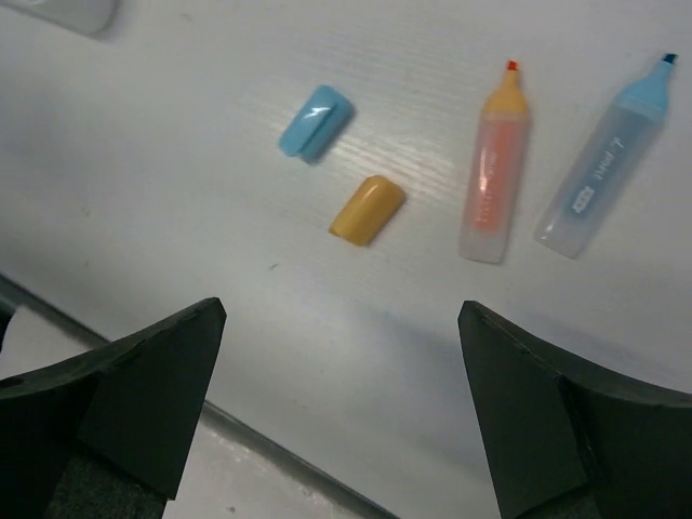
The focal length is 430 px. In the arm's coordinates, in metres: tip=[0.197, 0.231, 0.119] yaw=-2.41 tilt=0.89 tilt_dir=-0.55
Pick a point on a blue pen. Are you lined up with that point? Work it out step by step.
Blue pen: pixel (625, 130)
Where the gripper would land, going straight down: (406, 284)
Gap right in the picture ≈ 0.108 m
Gap up in the picture ≈ 0.078 m
Picture right, in the arm's axes = (cos(yaw), sin(yaw)) = (cos(-2.41), sin(-2.41)) = (-0.744, -0.668)
Picture up, in the arm's axes = (-sin(yaw), cos(yaw)) = (0.668, -0.744)
Move = gap right × picture right + gap up × picture up = 0.108 × (-0.744, -0.668) + 0.078 × (0.668, -0.744) = (-0.028, -0.130) m
Target = tip + move = (0.197, 0.231) + (-0.028, -0.130) = (0.169, 0.101) m
Distance to move = √((-0.028)² + (-0.130)²) = 0.133 m
Lined up (within 0.02 m)? 0.133 ≥ 0.02, so no
